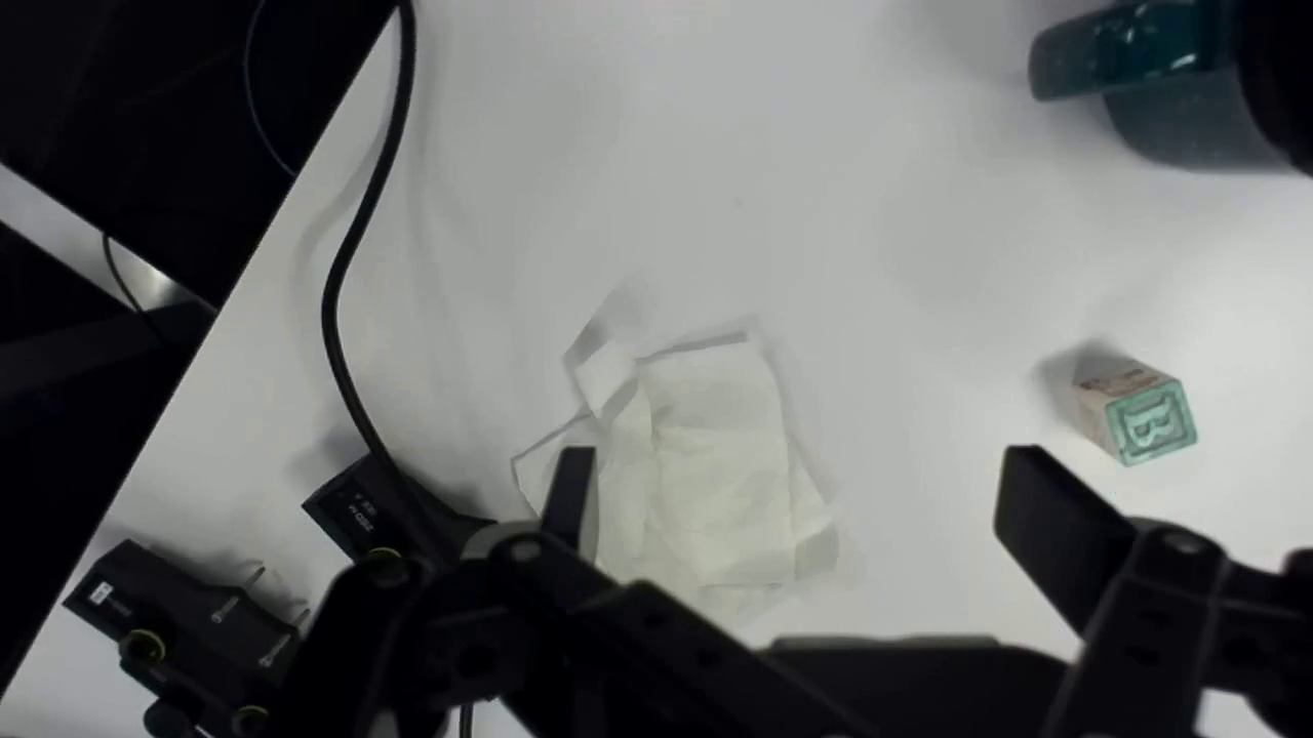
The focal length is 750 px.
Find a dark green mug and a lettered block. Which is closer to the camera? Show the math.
Dark green mug: at (1196, 65), depth ≈ 22.0 cm
Lettered block: at (1137, 421), depth ≈ 31.0 cm
Comparison: 22.0 < 31.0
Answer: dark green mug
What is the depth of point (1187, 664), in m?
0.09
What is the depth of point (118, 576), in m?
0.36
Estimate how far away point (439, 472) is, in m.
0.37
